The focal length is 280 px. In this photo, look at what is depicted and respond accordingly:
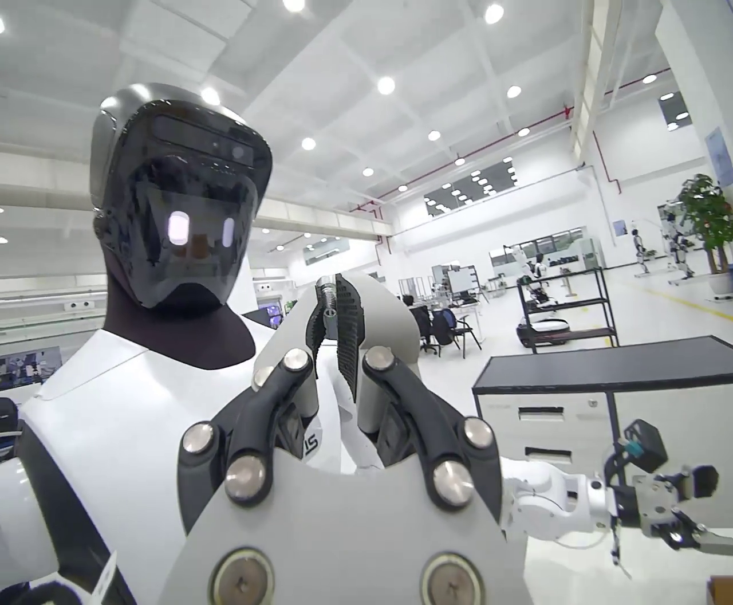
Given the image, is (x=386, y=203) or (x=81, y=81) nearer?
(x=81, y=81)

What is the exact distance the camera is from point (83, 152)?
12.034ft

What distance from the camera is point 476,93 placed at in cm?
460.4

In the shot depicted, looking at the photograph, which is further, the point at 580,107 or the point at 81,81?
the point at 580,107

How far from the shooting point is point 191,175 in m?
0.253

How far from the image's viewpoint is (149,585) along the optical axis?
6.77 inches

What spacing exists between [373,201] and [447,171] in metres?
2.120

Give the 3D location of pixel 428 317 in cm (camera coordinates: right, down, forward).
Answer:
(122.5, 39.7, 449.1)

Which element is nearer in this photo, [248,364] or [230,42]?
[248,364]

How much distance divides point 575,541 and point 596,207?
6747mm

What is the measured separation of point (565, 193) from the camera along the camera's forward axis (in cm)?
544.5

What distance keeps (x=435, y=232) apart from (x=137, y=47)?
21.288ft

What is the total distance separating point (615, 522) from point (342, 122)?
5.442 meters

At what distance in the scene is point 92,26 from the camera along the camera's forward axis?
2.355 m

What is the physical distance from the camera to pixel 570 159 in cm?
544.2

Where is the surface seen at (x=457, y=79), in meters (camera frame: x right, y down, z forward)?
(1.712, -3.475, 4.259)

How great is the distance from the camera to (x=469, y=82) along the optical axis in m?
4.328

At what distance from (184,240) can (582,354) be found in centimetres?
118.2

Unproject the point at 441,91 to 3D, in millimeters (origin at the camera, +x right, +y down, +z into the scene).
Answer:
(1488, -3399, 4441)

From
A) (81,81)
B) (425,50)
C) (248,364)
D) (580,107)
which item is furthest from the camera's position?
(580,107)

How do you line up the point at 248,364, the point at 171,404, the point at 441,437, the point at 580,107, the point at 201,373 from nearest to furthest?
the point at 441,437 < the point at 171,404 < the point at 201,373 < the point at 248,364 < the point at 580,107

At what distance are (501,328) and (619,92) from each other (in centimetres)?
494.2

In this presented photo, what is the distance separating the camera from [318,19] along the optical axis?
2.977m
